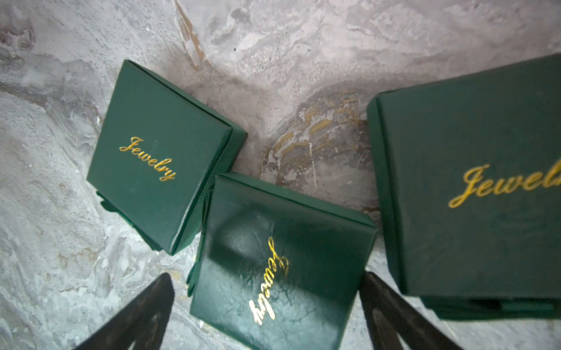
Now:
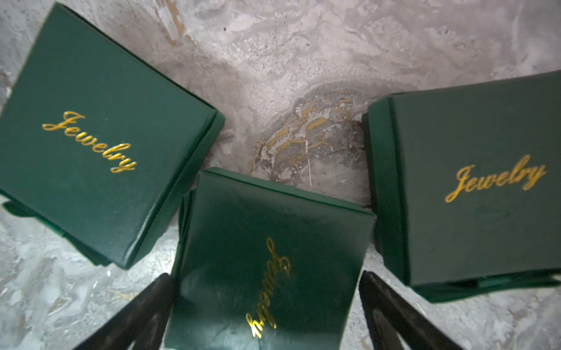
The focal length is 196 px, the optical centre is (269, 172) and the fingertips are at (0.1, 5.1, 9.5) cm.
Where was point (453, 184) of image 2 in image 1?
[460, 187]
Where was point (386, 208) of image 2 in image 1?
[384, 212]
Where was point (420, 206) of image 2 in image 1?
[417, 211]
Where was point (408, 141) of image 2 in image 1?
[400, 142]
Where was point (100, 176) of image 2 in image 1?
[153, 183]
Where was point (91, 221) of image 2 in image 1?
[148, 216]
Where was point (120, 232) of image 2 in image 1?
[167, 226]
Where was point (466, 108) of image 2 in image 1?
[475, 100]
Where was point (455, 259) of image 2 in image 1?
[465, 272]
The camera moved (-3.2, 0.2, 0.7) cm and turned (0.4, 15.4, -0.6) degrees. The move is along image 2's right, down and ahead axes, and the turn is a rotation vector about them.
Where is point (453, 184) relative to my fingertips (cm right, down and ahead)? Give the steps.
Match in image 1: (460, 187)
Lens distortion: small
With the camera's turn undone = (460, 187) rotated by (-0.4, -15.4, 0.6) degrees = (377, 187)
Disparity in x = 377 - 453 = -76 px
Pixels from centre = 377 - 269 = 108 px
Depth = (focal length · move right - pixels from centre · move ahead) / disparity = (196 · (-3.2) - 108 · 0.7) / (-76) = (-627.2 - 75.6) / (-76) = -702.8 / (-76) = 9.2 cm
Right of the camera = (x - centre x) · depth / focal length = (453 - 269) · 9.2 / 196 = 8.6 cm
Down from the camera = (y - centre y) · depth / focal length = (184 - 172) · 9.2 / 196 = 0.6 cm
Offset = (right, down, depth) - fingertips = (8.6, 0.6, 9.2) - (0.1, 5.1, 9.5) = (8.5, -4.5, -0.3) cm
If I closed now, would that point be between the fingertips? no
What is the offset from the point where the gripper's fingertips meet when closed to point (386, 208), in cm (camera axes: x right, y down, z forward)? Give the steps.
Match in image 1: (384, 212)
Lens distortion: small
With the camera's turn undone = (384, 212) rotated by (-0.4, -15.4, 0.6) degrees = (321, 210)
Disparity in x = 321 - 386 = -65 px
Pixels from centre = 321 - 269 = 52 px
Depth = (focal length · move right - pixels from centre · move ahead) / disparity = (196 · (-3.2) - 52 · 0.7) / (-65) = (-627.2 - 36.4) / (-65) = -663.6 / (-65) = 10.2 cm
Right of the camera ≈ 6.1 cm
Down from the camera ≈ 1.7 cm
Offset = (right, down, depth) - fingertips = (6.1, 1.7, 10.2) - (0.1, 5.1, 9.5) = (6.0, -3.4, 0.7) cm
If I closed now, would that point be between the fingertips? no
